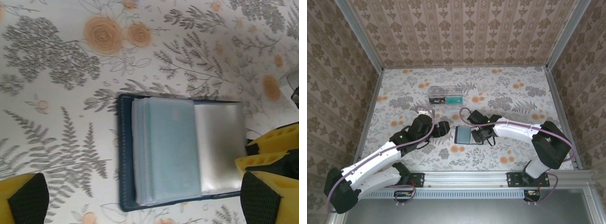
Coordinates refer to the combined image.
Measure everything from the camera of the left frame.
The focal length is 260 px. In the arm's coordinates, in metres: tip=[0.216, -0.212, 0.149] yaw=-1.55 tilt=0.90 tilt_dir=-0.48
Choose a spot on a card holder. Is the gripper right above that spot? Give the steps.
Card holder: pixel (180, 152)
Where the gripper would land: (53, 178)
Gap right in the image ≈ 0.116 m
Gap up in the image ≈ 0.022 m
Image right, in the arm's axes = (cos(yaw), sin(yaw)) = (cos(-1.55), sin(-1.55)) = (0.021, -1.000)
Image up, in the arm's axes = (-sin(yaw), cos(yaw)) = (1.000, 0.021)
Move = gap right × image right + gap up × image up = 0.116 × (0.021, -1.000) + 0.022 × (1.000, 0.021) = (0.024, -0.116) m
Goal = tip + move = (0.216, -0.212) + (0.024, -0.116) = (0.240, -0.328) m
Length of the move = √(0.024² + (-0.116)²) = 0.118 m
Lined up (within 0.02 m)? 0.118 ≥ 0.02, so no
